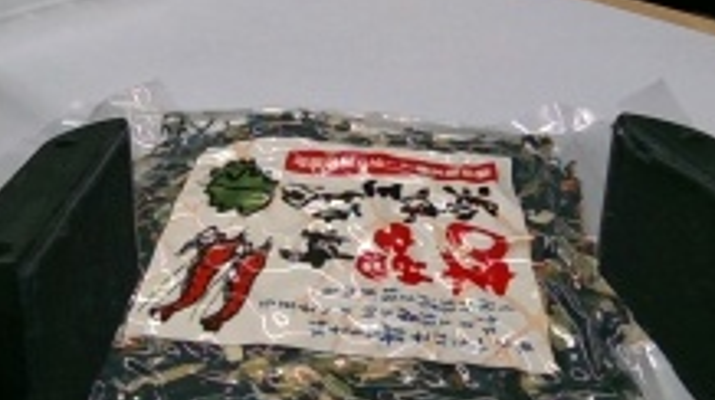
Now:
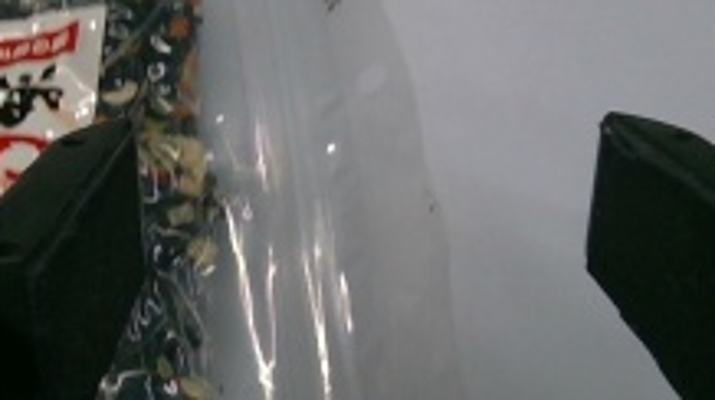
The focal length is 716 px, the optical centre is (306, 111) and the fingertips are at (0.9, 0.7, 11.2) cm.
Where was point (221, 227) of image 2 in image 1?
[634, 322]
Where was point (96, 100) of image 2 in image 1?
[523, 216]
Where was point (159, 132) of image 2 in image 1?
[574, 249]
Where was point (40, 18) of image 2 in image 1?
[460, 154]
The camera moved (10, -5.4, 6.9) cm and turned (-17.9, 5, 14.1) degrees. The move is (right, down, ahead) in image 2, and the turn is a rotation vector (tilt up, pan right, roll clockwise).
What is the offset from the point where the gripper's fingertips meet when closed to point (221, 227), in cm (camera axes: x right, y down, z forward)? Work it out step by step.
In image 1: (634, 322)
Lens distortion: small
With the camera's turn undone = (634, 322) rotated by (17.9, -5, -14.1) degrees = (566, 18)
Parallax in x = 566 - 221 = 345 px
Pixels from centre = 566 - 306 = 260 px
Depth = (focal length * move right - pixels from centre * move ahead) / parallax = (716 * 10 - 260 * 6.9) / 345 = (7160 - 1794) / 345 = 5366 / 345 = 15.6 cm
Right of the camera = (x - centre x) * depth / focal length = (221 - 306) * 15.6 / 716 = -1.9 cm
Down from the camera = (y - centre y) * depth / focal length = (227 - 111) * 15.6 / 716 = 2.5 cm
From the fingertips = (right, down, depth) - fingertips = (-1.9, 2.5, 15.6) - (0.9, 0.7, 11.2) = (-2.8, 1.8, 4.4) cm
Would the fingertips close on that exact spot? no
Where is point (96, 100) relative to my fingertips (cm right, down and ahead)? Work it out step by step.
In image 1: (523, 216)
Lens distortion: small
With the camera's turn undone = (523, 216) rotated by (17.9, -5, -14.1) degrees = (450, -56)
Parallax in x = 450 - 96 = 354 px
Pixels from centre = 450 - 306 = 144 px
Depth = (focal length * move right - pixels from centre * move ahead) / parallax = (716 * 10 - 144 * 6.9) / 354 = (7160 - 993.6) / 354 = 6166.4 / 354 = 17.4 cm
Right of the camera = (x - centre x) * depth / focal length = (96 - 306) * 17.4 / 716 = -5.1 cm
Down from the camera = (y - centre y) * depth / focal length = (100 - 111) * 17.4 / 716 = -0.3 cm
From the fingertips = (right, down, depth) - fingertips = (-5.1, -0.3, 17.4) - (0.9, 0.7, 11.2) = (-6.0, -1.0, 6.2) cm
Would the fingertips close on that exact spot? no
